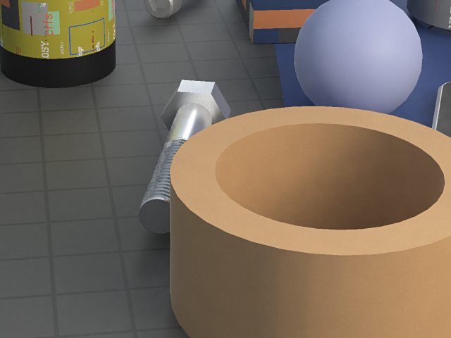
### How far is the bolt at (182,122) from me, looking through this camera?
It's 20.0 inches away.

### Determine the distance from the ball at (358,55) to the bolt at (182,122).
~3.2 inches

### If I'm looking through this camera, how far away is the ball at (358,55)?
It's roughly 20.6 inches from the lens.

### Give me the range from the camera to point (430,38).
The depth is 25.7 inches.

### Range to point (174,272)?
I'd estimate 16.2 inches.

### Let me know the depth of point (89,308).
The camera is 16.6 inches from point (89,308).

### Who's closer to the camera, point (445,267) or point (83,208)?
point (445,267)

